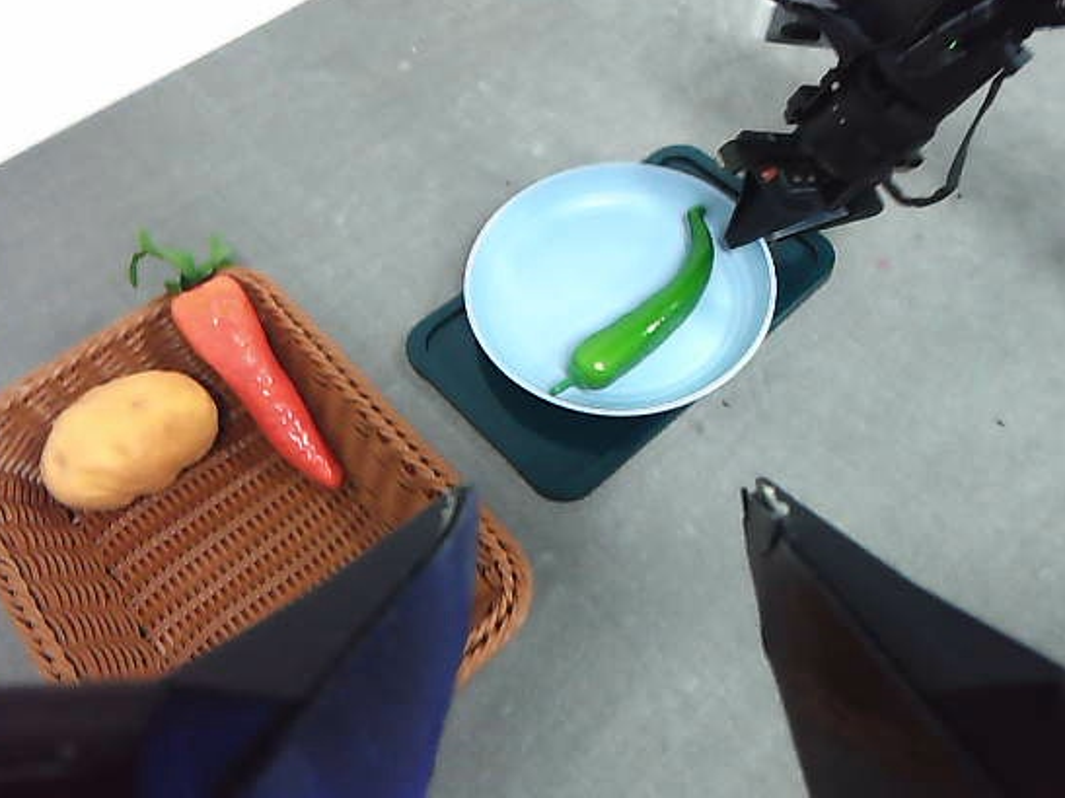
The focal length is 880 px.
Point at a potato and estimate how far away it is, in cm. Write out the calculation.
Pixel: (125, 438)
Endpoints: (105, 383), (150, 493)
Apparent span = sqrt((150 - 105)**2 + (493 - 383)**2) = 119 px
Actual span ~ 6.4 cm
Distance = focal length * actual span / apparent span = 880 * 6.4 / 119 = 47.3 cm
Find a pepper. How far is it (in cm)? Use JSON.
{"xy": [620, 345], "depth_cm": 54.2}
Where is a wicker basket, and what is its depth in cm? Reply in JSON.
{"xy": [113, 594], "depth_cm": 46.5}
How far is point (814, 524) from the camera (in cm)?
11.4
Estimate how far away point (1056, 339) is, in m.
0.571
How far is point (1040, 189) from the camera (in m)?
0.641
